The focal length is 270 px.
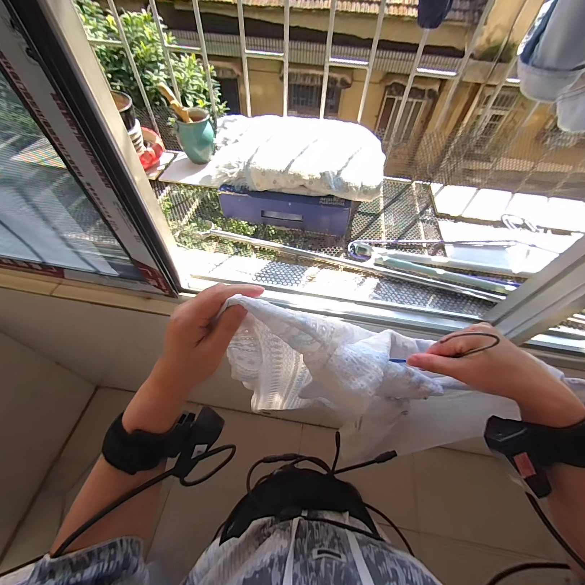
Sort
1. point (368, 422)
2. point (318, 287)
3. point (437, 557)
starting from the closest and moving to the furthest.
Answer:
point (368, 422)
point (318, 287)
point (437, 557)

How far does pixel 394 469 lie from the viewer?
3.774 ft

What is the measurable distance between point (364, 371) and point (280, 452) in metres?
1.078

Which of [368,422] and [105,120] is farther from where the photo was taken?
[368,422]

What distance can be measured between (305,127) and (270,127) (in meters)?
0.094

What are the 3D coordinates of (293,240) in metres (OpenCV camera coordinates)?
(0.001, -0.145, 0.751)

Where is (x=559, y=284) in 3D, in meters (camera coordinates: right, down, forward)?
(0.404, -0.013, 0.412)

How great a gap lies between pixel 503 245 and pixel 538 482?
2.229 ft

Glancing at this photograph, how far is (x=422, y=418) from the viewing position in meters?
0.510

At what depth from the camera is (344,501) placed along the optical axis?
1.461 ft

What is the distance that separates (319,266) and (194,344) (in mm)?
477

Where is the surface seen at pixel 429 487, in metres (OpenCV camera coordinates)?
(0.528, 0.752, 1.054)

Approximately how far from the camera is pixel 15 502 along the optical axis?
0.928 m

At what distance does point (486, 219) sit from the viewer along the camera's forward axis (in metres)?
0.803

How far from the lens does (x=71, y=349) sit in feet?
3.573

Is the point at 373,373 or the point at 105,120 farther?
the point at 105,120

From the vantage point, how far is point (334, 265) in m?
0.692

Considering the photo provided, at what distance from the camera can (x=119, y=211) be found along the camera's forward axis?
15.23 inches

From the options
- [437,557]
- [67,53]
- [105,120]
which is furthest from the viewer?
[437,557]

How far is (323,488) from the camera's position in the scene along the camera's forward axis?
0.457 m

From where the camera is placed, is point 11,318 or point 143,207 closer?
point 143,207

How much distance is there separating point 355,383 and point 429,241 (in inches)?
24.76

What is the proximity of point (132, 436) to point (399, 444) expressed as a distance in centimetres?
47.1
